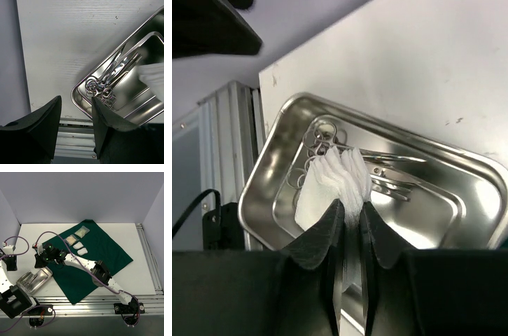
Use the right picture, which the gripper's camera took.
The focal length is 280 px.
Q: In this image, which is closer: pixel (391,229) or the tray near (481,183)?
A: Pixel (391,229)
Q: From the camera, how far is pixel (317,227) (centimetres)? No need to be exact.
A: 10 centimetres
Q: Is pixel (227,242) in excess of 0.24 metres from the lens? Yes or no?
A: Yes
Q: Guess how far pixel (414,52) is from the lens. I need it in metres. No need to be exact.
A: 0.27 metres
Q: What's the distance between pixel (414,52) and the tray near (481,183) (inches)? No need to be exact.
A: 6 inches
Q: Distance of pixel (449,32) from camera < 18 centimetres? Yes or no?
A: No
